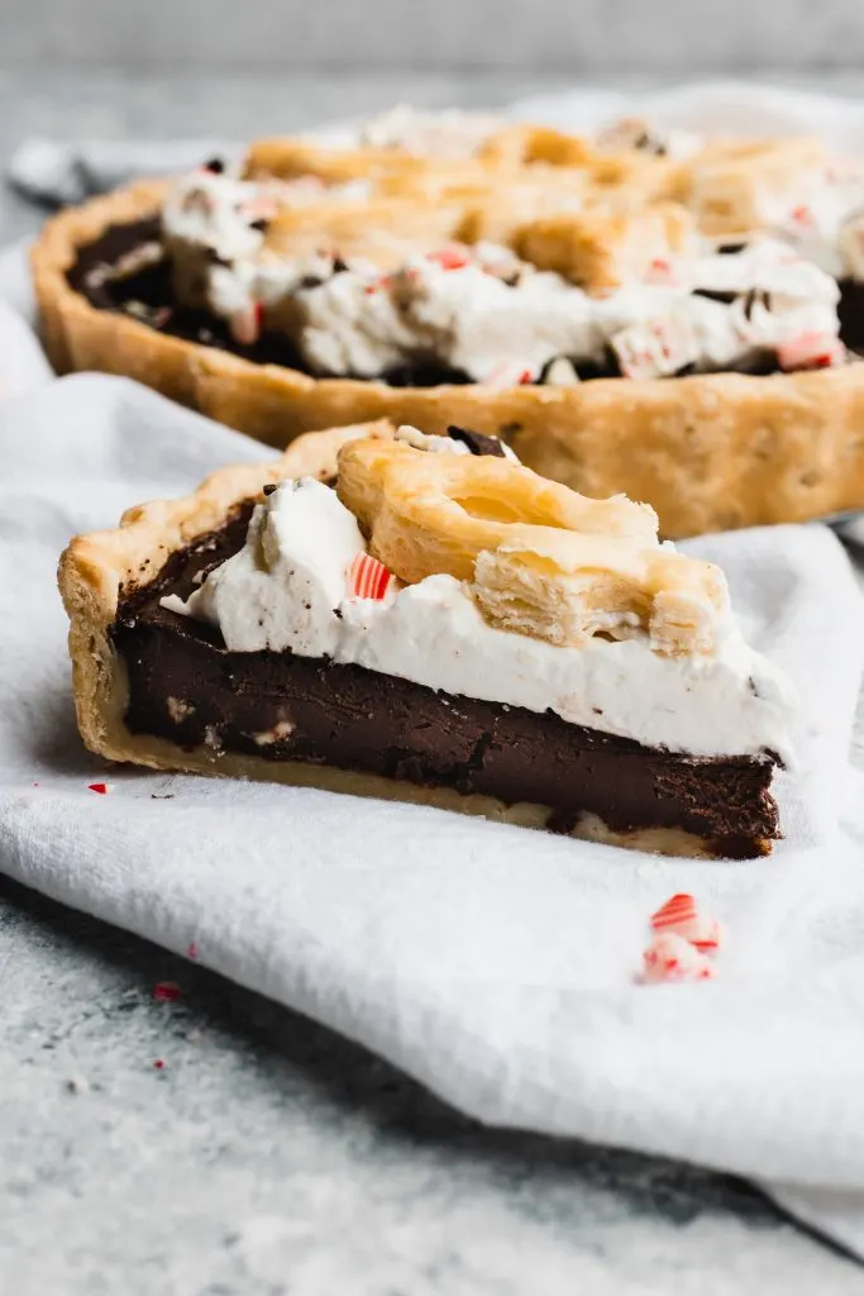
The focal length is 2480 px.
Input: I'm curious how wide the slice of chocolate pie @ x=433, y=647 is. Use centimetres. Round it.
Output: Around 6 cm across.
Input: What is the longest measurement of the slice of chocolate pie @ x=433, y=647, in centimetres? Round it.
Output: About 12 cm.
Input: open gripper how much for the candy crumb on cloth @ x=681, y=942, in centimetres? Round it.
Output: Looks like 1 cm.
